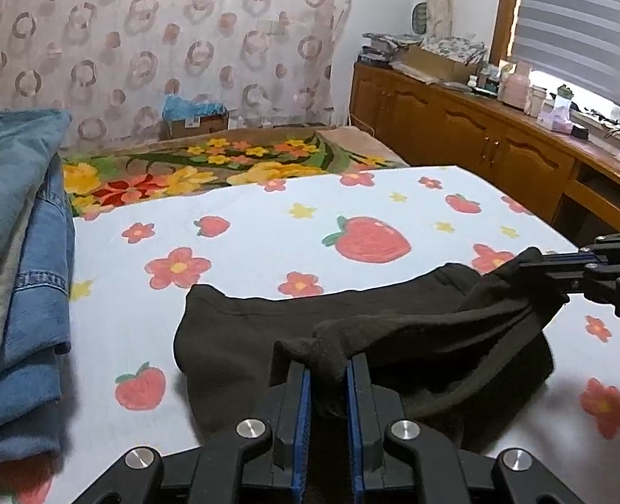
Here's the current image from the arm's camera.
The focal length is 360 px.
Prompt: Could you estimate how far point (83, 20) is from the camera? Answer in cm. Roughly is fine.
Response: I'd estimate 122 centimeters.

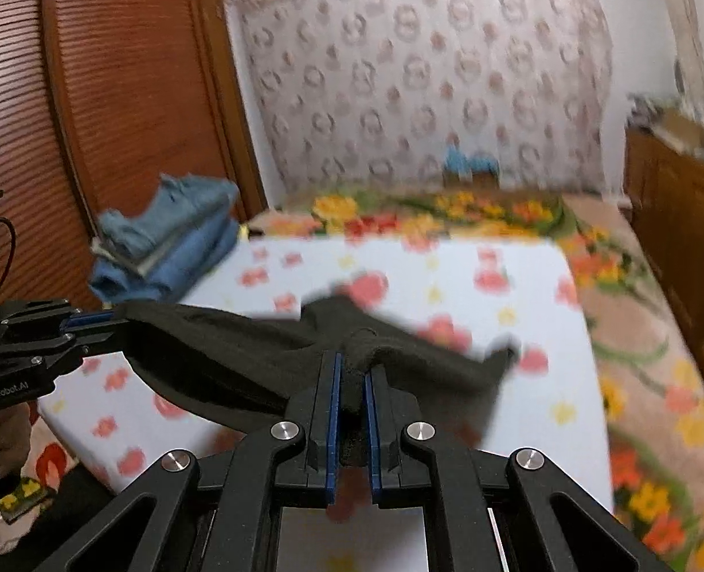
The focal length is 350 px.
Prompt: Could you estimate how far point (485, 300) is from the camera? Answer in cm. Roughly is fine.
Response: I'd estimate 43 centimeters.

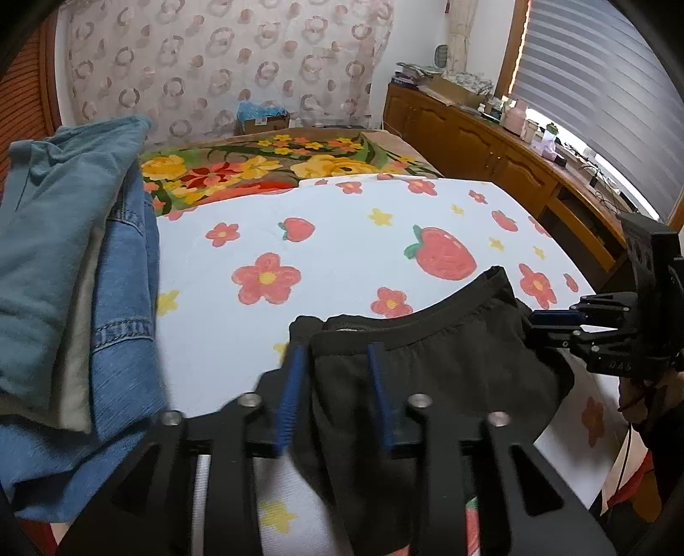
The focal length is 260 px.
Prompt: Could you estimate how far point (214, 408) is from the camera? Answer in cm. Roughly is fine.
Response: I'd estimate 14 centimeters.

